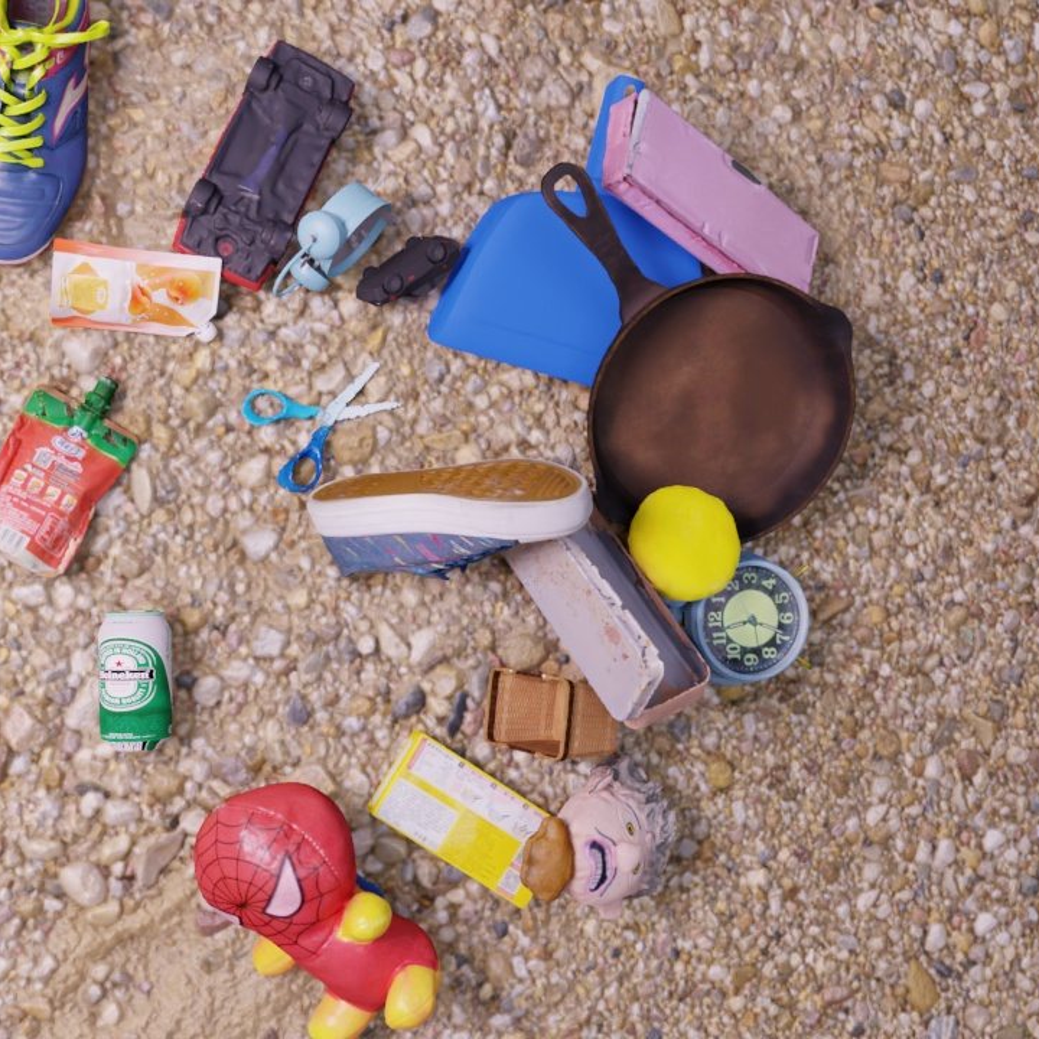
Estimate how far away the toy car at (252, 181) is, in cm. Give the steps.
Opposite edges: (330, 65), (223, 278)
Actual size ≈ 18.3 cm
Size in pixels = √((330 − 223)² + (278 − 65)²) = 238 px
Focal length ≈ 1320 px
Distance = focal length × actual size ÷ size in pixels = 1320 × 18.3 ÷ 238 = 101.5 cm
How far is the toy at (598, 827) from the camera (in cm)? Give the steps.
Opposite edges: (657, 783), (544, 901)
Actual size ≈ 12.8 cm
Size in pixels = √((657 − 544)² + (901 − 783)²) = 163 px
Distance = focal length × actual size ÷ size in pixels = 1320 × 12.8 ÷ 163 = 103.7 cm
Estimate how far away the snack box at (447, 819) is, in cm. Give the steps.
Opposite edges: (373, 796), (532, 897)
Actual size ≈ 15.1 cm
Size in pixels = √((532 − 373)² + (897 − 796)²) = 188 px
Distance = focal length × actual size ÷ size in pixels = 1320 × 15.1 ÷ 188 = 106.0 cm
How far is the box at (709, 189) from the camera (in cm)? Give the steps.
Opposite edges: (605, 123), (809, 289)
Actual size ≈ 21.5 cm
Size in pixels = √((809 − 605)² + (289 − 123)²) = 263 px
Distance = focal length × actual size ÷ size in pixels = 1320 × 21.5 ÷ 263 = 107.9 cm
